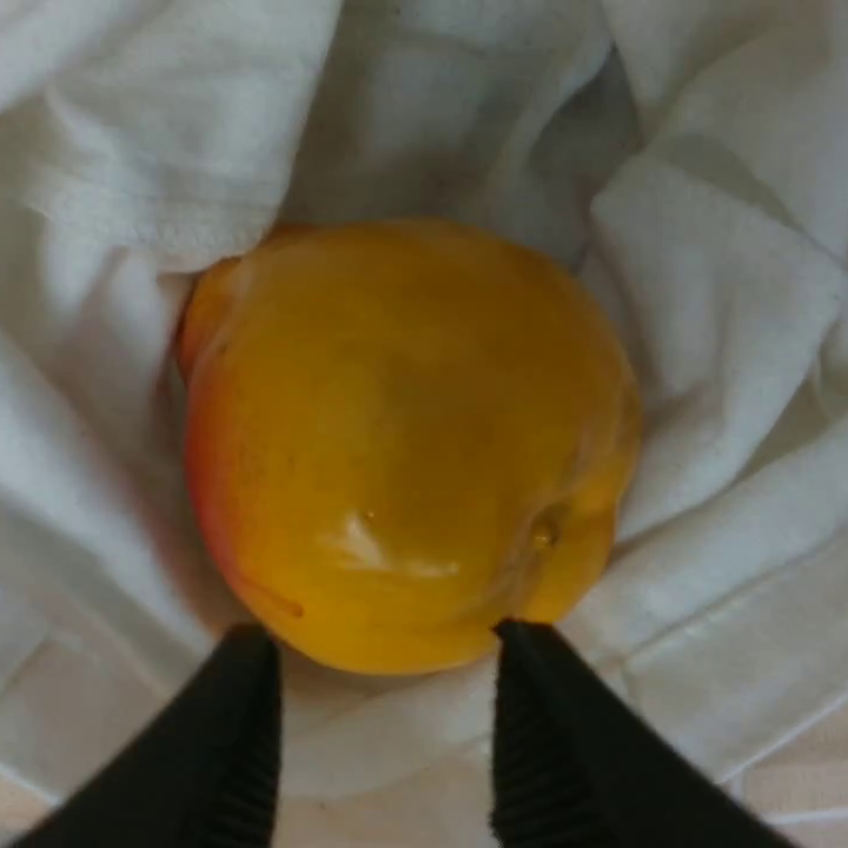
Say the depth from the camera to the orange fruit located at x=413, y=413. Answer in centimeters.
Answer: 15.3 cm.
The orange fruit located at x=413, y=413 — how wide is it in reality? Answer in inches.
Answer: 3.0 in.
